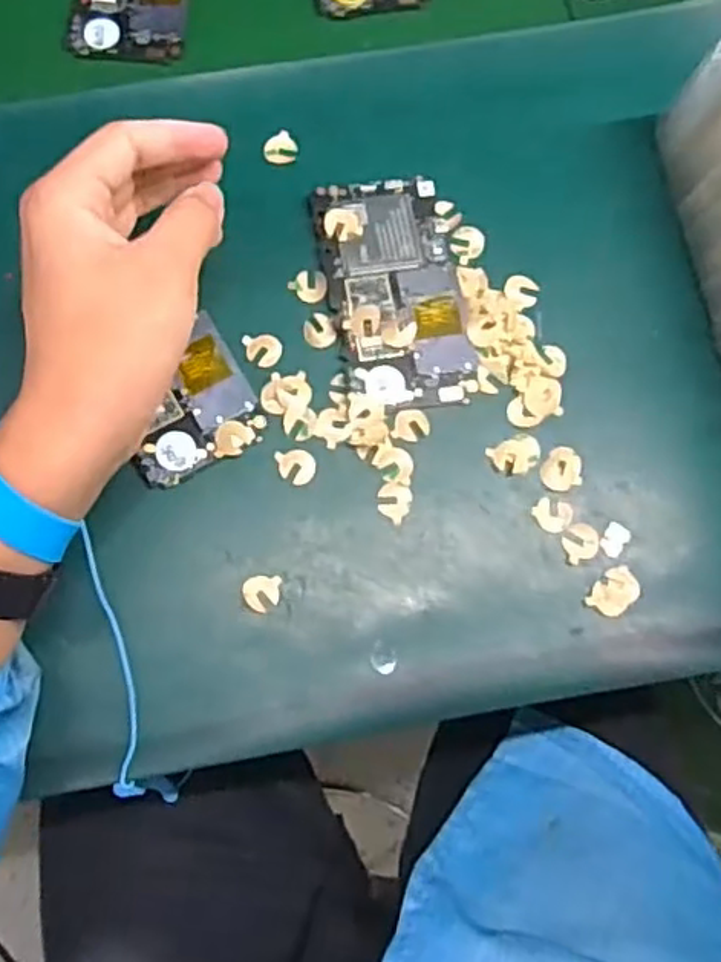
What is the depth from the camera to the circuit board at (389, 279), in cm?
44.3
